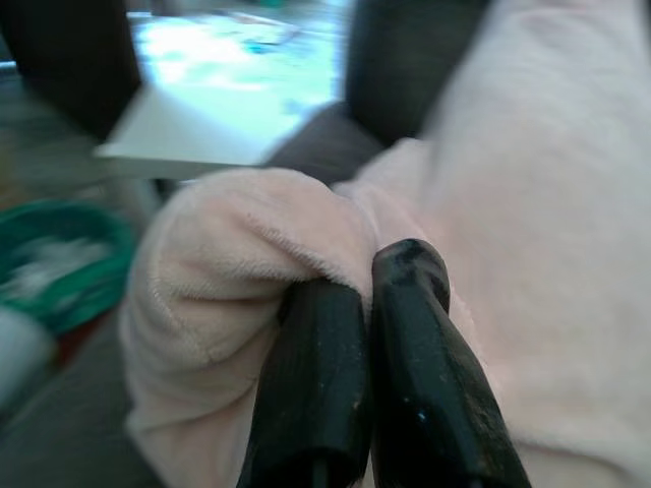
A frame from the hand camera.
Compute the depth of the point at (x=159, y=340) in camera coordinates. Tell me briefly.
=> That's 8.1cm.
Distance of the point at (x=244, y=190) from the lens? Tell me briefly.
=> I'd estimate 8.3cm.
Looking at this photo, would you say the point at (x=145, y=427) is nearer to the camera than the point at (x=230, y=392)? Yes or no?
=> no
